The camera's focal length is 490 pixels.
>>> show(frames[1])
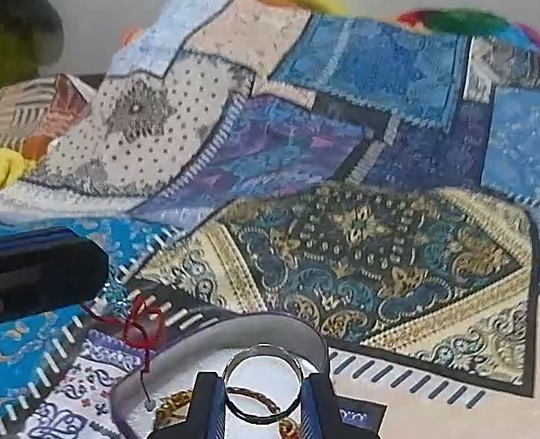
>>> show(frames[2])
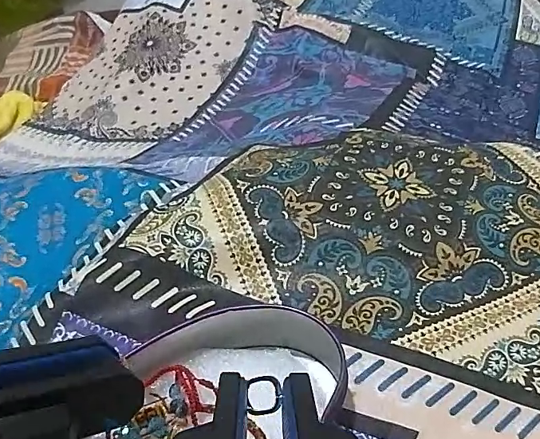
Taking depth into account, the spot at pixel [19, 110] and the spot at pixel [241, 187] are 19.5in apart.
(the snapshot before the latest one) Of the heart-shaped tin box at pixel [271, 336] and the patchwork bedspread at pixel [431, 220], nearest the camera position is the heart-shaped tin box.
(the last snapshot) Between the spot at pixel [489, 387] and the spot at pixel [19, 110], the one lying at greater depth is the spot at pixel [19, 110].
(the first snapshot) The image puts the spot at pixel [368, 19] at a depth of 28.6in.
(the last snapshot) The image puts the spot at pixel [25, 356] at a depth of 4.4in.
